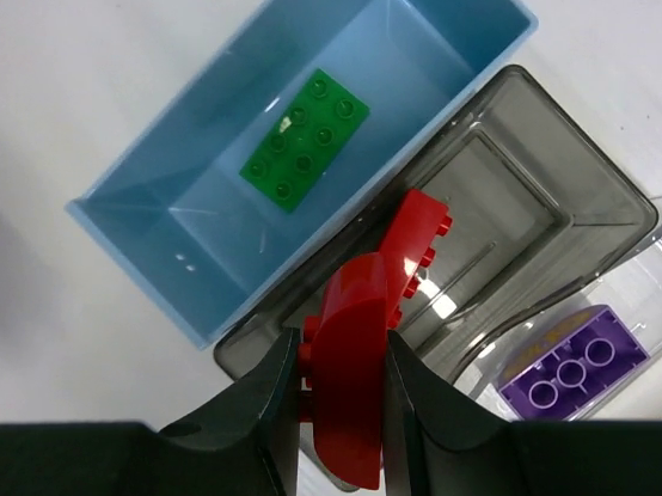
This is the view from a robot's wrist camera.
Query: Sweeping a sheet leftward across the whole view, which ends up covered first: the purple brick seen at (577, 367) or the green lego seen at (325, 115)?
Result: The purple brick.
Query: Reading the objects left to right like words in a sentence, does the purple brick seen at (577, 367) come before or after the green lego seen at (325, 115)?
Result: After.
